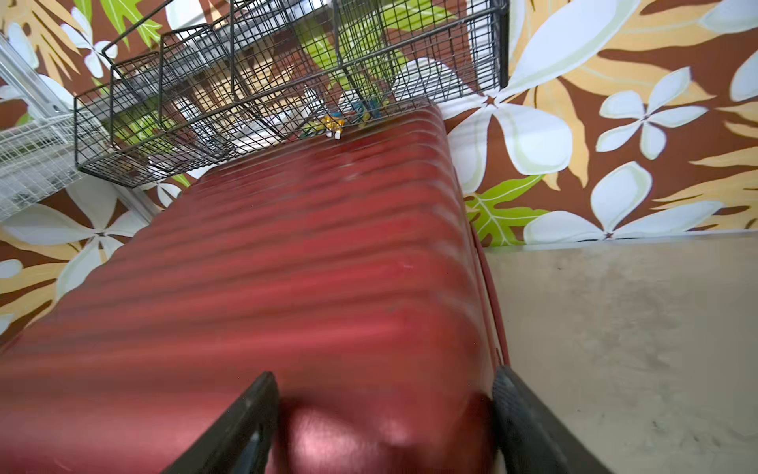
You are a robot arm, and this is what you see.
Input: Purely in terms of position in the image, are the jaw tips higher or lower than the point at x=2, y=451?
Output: Higher.
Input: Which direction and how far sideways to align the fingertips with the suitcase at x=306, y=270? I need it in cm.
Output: Left: 4.0 centimeters.
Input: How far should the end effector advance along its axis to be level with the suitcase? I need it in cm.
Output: 6.3 centimeters.
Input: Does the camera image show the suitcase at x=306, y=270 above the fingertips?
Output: Yes.
